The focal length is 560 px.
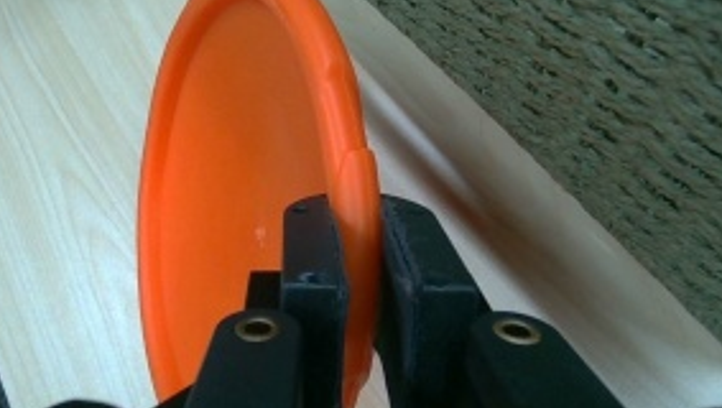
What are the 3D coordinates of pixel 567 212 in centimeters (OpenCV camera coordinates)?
(8.2, 0.4, 23.4)

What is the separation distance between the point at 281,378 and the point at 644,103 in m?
0.147

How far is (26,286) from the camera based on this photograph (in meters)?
0.253

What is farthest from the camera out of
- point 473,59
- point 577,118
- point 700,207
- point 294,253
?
point 473,59

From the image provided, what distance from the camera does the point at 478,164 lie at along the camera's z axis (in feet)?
0.807

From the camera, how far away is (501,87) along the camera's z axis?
227 mm

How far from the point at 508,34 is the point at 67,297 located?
22.2 centimetres

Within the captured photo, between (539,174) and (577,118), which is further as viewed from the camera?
(539,174)

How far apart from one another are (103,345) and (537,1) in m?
0.220

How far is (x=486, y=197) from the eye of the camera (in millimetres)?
240

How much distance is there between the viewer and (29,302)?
0.820 ft

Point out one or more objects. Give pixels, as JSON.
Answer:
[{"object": "plate", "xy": [246, 161]}]

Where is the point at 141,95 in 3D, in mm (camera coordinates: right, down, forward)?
(-118, -58, 286)

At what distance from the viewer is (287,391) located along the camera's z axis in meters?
0.059

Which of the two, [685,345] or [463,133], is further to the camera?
[463,133]

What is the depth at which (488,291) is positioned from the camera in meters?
0.226

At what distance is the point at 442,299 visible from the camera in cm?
7.5

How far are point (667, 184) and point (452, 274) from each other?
13.1 cm
